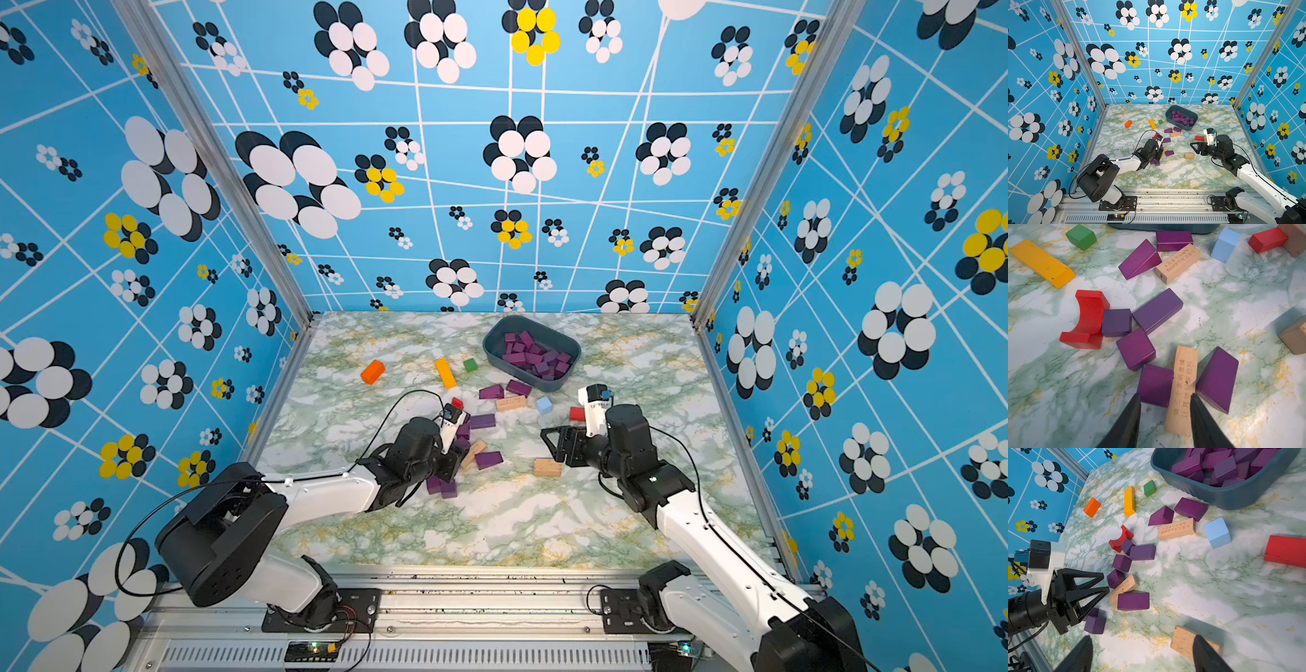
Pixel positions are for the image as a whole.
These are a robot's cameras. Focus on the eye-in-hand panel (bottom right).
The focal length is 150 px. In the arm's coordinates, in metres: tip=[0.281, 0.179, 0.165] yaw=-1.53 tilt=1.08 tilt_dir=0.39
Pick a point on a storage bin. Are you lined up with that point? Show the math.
Storage bin: at (1239, 496)
Spot straight below the gripper: (1200, 646)
Error right in the image ≈ 0.099 m
Error up in the image ≈ 0.173 m
Image right, in the arm's axes = (cos(yaw), sin(yaw)) = (cos(-1.53), sin(-1.53)) = (0.041, -0.999)
Image up, in the arm's axes = (-sin(yaw), cos(yaw)) = (0.999, 0.041)
Move = error right · image right + error up · image up = 0.099 · (0.041, -0.999) + 0.173 · (0.999, 0.041) = (0.177, -0.092) m
Goal = tip + move = (0.281, 0.179) + (0.177, -0.092) = (0.458, 0.087) m
Length of the move = √(0.177² + (-0.092)²) = 0.199 m
Lined up (within 0.02 m)? 0.199 ≥ 0.02, so no
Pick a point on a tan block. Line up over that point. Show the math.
Tan block: at (1182, 640)
Spot straight below the gripper: (1200, 646)
Error right in the image ≈ -0.014 m
Error up in the image ≈ 0.007 m
Image right, in the arm's axes = (cos(yaw), sin(yaw)) = (cos(-1.53), sin(-1.53)) = (0.041, -0.999)
Image up, in the arm's axes = (-sin(yaw), cos(yaw)) = (0.999, 0.041)
Move = error right · image right + error up · image up = -0.014 · (0.041, -0.999) + 0.007 · (0.999, 0.041) = (0.006, 0.014) m
Goal = tip + move = (0.281, 0.179) + (0.006, 0.014) = (0.287, 0.193) m
Length of the move = √(0.006² + 0.014²) = 0.015 m
Lined up before moving (within 0.02 m)? 0.015 < 0.02, so yes
